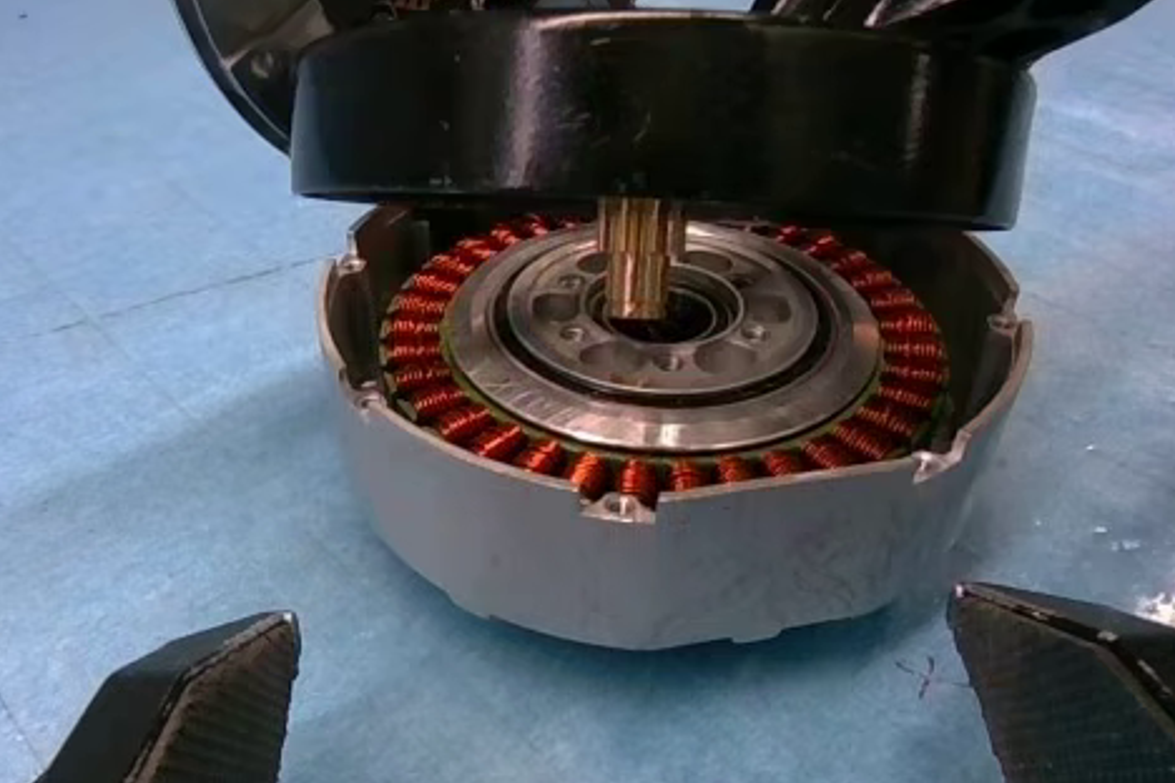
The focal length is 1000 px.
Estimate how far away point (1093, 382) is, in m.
0.169
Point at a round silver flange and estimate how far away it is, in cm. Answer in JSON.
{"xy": [767, 347], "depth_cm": 13.1}
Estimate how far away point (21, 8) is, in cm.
31.2
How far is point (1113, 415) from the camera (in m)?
0.162
